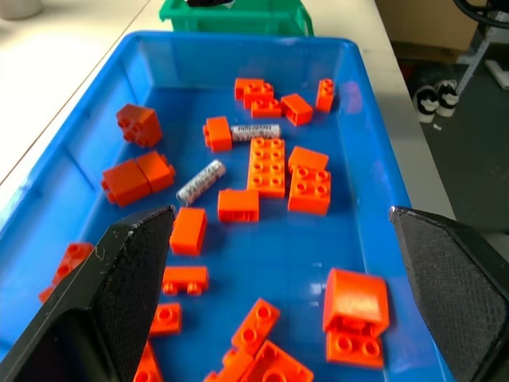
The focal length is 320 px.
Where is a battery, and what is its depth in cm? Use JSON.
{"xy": [205, 178], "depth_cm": 24.3}
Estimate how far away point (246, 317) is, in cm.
17.9
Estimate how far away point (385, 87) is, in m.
0.364
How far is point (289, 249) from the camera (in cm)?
22.1
